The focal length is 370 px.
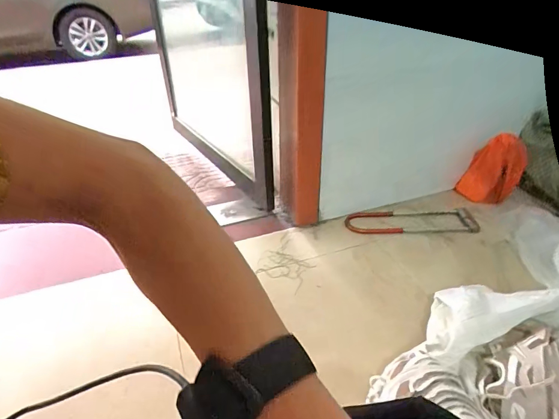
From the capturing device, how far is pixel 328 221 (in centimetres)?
116.9

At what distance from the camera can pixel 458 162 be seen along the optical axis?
1.29 m

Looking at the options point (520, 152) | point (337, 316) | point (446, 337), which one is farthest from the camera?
point (520, 152)

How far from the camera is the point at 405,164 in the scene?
1.27 metres

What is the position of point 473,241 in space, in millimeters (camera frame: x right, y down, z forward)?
(605, 98, 1146)

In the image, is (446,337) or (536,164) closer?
(446,337)

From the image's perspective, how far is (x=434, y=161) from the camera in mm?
1275

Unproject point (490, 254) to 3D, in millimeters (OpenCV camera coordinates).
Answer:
(626, 133, 1088)

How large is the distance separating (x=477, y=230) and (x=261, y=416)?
44.77 inches

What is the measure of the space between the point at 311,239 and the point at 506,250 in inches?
21.98

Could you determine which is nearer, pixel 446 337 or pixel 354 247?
pixel 446 337

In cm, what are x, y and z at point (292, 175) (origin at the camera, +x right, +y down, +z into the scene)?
(4.4, -11.5, 123.9)

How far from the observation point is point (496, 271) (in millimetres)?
1034

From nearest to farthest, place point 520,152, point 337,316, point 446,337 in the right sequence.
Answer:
1. point 446,337
2. point 337,316
3. point 520,152

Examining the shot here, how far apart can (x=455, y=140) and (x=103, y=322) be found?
1205mm

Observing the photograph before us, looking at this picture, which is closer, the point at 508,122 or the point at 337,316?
the point at 337,316

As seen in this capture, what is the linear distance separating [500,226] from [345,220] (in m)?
0.47

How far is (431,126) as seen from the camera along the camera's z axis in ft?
3.88

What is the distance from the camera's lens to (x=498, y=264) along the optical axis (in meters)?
1.05

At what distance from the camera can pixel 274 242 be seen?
1.10 meters

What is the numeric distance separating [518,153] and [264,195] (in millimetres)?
936

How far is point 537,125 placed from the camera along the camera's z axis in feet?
4.00

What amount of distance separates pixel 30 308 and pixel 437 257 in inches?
43.66
